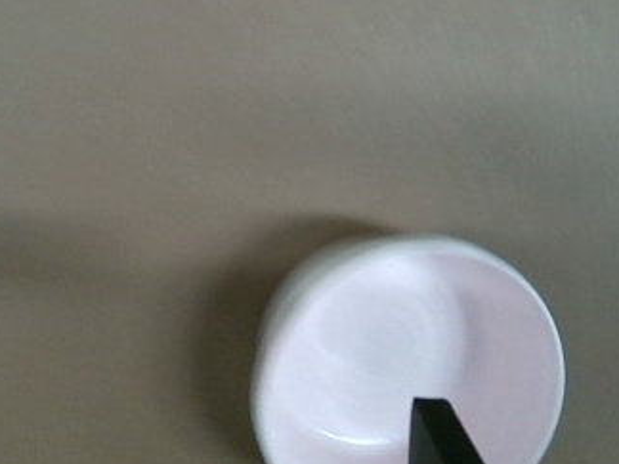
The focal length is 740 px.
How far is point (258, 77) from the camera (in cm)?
28.9
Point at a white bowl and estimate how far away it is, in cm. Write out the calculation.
Pixel: (379, 323)
Edge pixels: (253, 389), (562, 389)
Span in pixels = 562 - 253 = 309 px
Actual span ~ 11.9 cm
Distance = focal length * actual span / span in pixels = 740 * 11.9 / 309 = 28.5 cm
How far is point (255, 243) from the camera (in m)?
0.299
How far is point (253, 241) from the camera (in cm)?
29.8
